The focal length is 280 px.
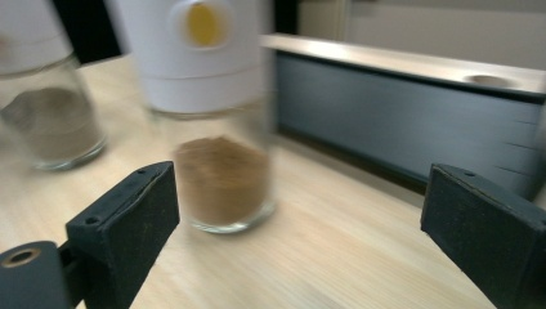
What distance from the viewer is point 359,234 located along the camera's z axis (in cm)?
16.6

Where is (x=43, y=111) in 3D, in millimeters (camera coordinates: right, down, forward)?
(-175, -33, 212)

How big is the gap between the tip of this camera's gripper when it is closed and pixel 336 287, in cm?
7.2

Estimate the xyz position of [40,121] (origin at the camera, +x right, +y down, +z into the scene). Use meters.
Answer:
(-0.179, -0.025, 0.214)

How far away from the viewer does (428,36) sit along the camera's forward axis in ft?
4.099

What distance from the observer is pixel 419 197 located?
18.5 centimetres

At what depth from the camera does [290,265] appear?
0.154 m

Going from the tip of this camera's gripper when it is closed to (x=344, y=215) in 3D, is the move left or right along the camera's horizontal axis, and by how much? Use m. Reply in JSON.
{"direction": "right", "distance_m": 0.037}

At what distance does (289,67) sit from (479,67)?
0.238 meters

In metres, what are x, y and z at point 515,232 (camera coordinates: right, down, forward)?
(0.053, 0.017, 0.061)

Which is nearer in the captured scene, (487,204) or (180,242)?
(487,204)

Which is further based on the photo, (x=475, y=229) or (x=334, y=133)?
(x=334, y=133)

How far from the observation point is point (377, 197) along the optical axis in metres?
0.189

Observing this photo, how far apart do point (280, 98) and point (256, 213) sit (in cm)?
15.4

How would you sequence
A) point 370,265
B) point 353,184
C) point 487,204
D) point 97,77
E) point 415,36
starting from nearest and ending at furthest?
point 487,204
point 370,265
point 353,184
point 97,77
point 415,36

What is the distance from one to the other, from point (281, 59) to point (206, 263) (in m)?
0.295

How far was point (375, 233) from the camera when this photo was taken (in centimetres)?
16.6

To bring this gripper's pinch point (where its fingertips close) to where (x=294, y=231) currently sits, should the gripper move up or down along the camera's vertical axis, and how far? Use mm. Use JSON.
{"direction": "down", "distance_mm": 41}

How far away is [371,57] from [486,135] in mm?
227

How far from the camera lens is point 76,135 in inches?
9.14

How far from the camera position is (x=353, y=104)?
0.873 feet

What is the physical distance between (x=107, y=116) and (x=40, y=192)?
0.376ft

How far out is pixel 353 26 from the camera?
1458 millimetres

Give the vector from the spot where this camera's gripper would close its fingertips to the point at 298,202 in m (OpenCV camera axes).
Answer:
(0.008, 0.026, 0.078)

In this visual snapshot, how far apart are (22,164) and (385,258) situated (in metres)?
0.310

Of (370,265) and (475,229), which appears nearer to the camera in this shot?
(475,229)

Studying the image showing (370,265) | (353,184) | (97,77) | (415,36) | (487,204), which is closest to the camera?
(487,204)
